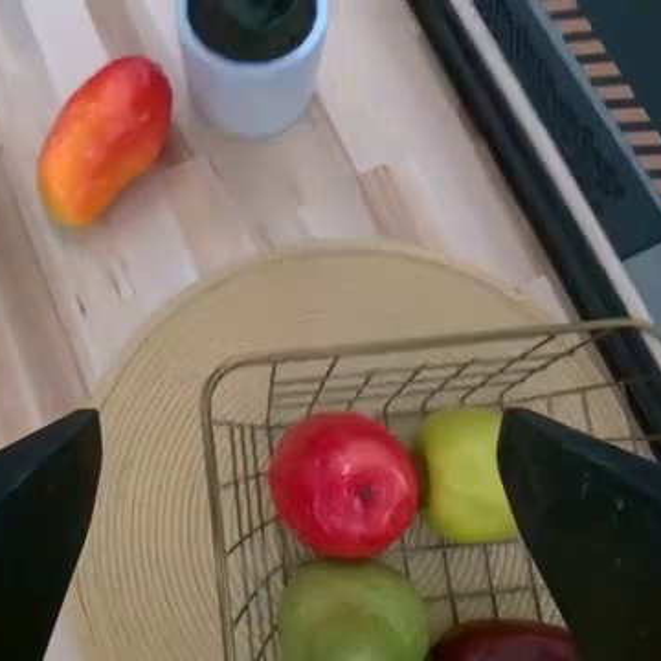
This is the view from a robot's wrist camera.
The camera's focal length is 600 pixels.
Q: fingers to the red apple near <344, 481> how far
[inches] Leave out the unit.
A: 8.2
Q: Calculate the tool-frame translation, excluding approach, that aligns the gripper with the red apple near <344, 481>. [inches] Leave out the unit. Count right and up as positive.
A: [+1.5, -4.9]
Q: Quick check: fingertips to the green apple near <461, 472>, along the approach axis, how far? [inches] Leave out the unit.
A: 6.8
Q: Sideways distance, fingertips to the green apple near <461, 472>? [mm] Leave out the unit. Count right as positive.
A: +102
